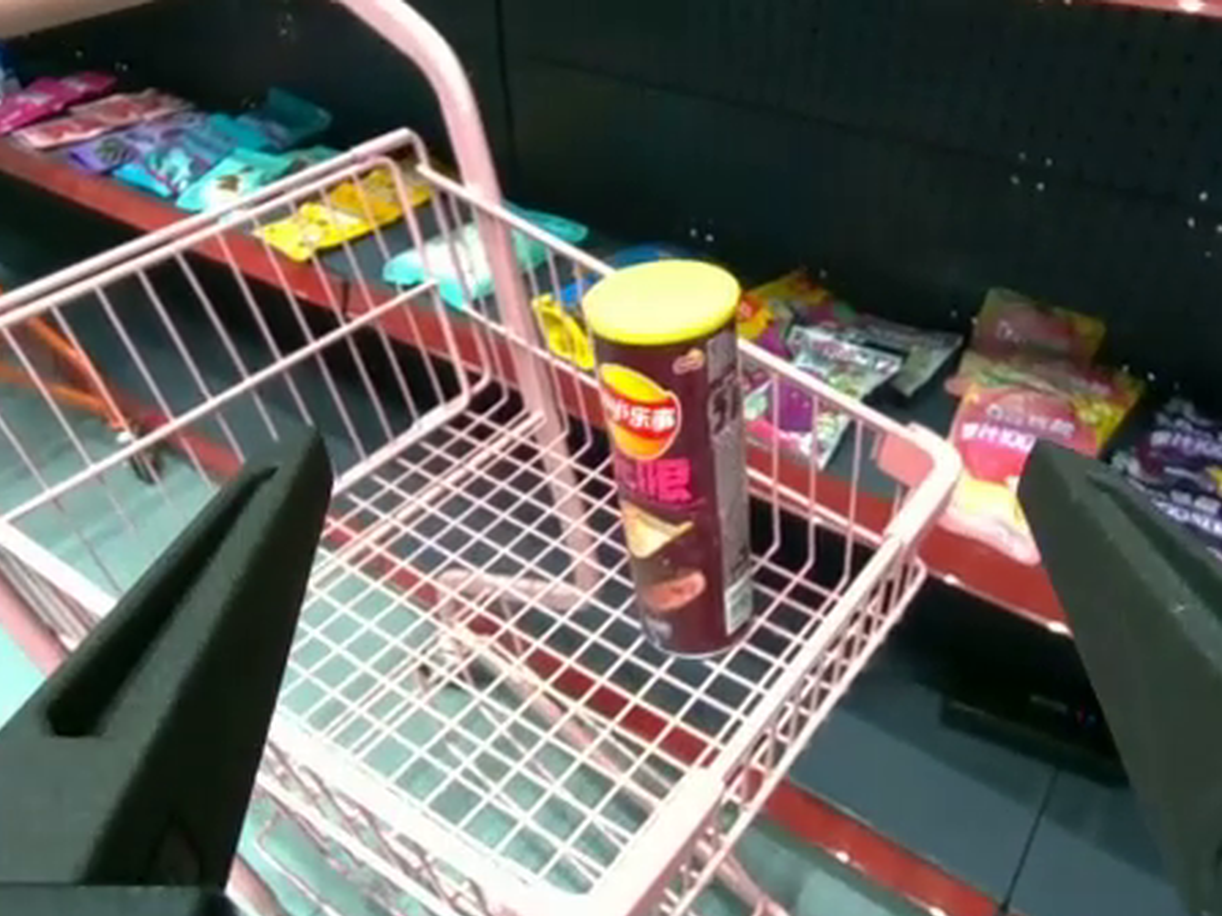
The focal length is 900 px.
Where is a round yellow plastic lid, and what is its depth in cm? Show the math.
Pixel: (660, 302)
Endpoints: (583, 302), (736, 302)
Apparent size = 736 − 583 = 153 px
True size ≈ 6.7 cm
Depth = focal length × true size ÷ apparent size = 900 × 6.7 ÷ 153 = 39.4 cm
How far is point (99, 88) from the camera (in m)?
1.433
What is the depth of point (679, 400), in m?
0.391
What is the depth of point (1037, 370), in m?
0.827
